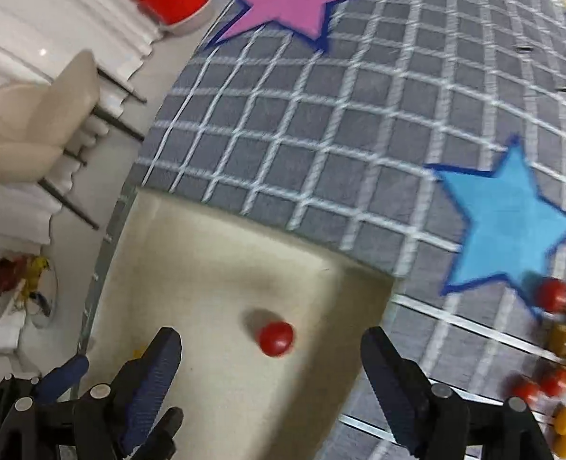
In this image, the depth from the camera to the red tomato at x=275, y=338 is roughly 6.4 in.
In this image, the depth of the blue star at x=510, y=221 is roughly 6.0 in.
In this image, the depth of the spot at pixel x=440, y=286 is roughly 6.3 in.
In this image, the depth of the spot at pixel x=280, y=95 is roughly 9.1 in.
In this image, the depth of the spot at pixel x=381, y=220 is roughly 7.1 in.
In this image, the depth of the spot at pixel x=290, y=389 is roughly 6.7 in.
